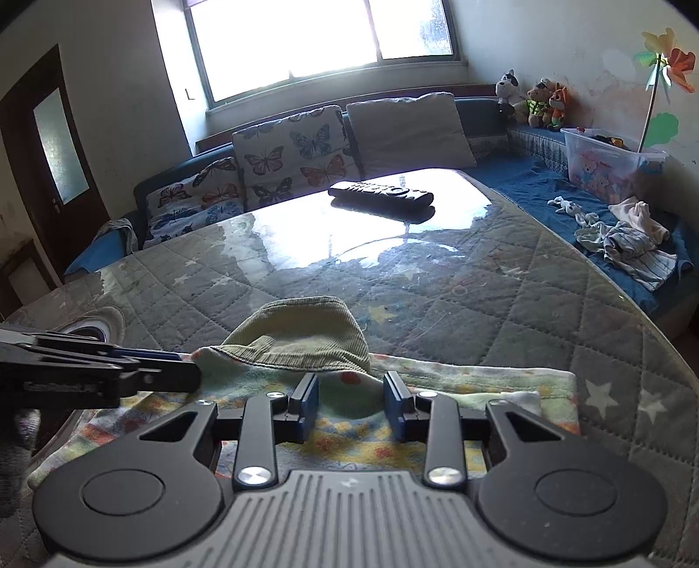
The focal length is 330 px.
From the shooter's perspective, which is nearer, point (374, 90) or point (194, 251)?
point (194, 251)

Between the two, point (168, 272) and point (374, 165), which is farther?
point (374, 165)

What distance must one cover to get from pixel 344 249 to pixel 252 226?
7.48 inches

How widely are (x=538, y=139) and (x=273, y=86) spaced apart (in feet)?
6.420

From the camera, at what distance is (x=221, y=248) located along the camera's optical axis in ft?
1.336

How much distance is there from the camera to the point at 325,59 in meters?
2.029

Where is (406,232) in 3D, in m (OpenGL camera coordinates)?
(0.059, 0.072, -0.327)

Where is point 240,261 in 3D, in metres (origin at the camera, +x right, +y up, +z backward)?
(-0.126, 0.048, -0.361)

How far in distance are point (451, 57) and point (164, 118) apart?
222.5 centimetres

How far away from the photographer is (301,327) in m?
0.211

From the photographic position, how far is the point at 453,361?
0.606 ft

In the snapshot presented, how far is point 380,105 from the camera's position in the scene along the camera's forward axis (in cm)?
146.3

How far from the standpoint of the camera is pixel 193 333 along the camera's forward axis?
26.4 centimetres

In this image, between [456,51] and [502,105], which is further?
[456,51]

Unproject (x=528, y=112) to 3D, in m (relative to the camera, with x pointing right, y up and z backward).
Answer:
(1.006, 1.066, -1.387)

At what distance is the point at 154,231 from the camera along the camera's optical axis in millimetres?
1511

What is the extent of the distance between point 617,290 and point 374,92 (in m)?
2.491

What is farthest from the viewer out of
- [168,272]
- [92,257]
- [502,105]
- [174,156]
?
[174,156]

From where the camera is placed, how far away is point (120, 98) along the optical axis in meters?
1.349

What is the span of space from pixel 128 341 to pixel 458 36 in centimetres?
296.1

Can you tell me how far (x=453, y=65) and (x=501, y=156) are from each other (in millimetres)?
1191

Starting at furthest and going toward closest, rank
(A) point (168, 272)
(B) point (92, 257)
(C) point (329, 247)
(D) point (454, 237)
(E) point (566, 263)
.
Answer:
(B) point (92, 257)
(A) point (168, 272)
(C) point (329, 247)
(D) point (454, 237)
(E) point (566, 263)

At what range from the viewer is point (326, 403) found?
15.2cm
